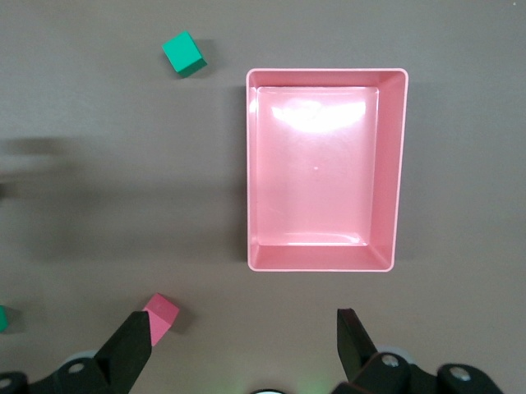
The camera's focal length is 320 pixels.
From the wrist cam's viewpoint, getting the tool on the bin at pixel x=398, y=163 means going up.
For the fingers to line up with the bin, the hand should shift 22.3 cm to the right.
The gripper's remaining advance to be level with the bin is 34.2 cm.
